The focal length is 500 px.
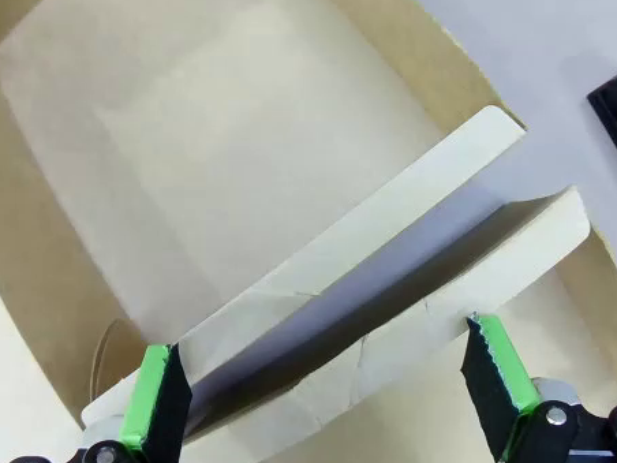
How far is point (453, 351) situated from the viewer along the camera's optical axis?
0.763 ft

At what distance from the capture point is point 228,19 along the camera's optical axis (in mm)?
247

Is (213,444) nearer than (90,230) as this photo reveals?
Yes

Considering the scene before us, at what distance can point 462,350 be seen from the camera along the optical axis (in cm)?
23.2

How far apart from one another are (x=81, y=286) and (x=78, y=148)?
0.080 meters

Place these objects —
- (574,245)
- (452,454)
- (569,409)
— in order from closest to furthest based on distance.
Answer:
(569,409)
(574,245)
(452,454)

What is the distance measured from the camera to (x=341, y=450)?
0.773ft

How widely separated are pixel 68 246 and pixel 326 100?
5.98 inches

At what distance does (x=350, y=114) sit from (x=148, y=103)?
0.108 meters

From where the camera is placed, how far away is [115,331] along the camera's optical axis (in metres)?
0.226

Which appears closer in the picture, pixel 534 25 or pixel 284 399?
pixel 284 399

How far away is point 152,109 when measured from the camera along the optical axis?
249 millimetres

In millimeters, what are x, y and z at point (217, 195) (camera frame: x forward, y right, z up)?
(245, -45, 18)

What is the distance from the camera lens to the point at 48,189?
0.249 m

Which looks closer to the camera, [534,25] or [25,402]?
[25,402]

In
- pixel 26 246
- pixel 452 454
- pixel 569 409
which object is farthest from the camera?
pixel 452 454

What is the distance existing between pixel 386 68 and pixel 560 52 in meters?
0.097

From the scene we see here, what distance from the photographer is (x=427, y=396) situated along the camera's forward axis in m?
0.233

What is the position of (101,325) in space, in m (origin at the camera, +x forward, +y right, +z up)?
(0.219, -0.098, -0.045)

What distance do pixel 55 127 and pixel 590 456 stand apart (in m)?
0.286

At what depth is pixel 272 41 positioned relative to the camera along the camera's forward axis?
24.5cm

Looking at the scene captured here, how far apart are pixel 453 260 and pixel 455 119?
66 mm

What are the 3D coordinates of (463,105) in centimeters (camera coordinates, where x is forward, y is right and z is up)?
(18.6, 6.2, 4.9)
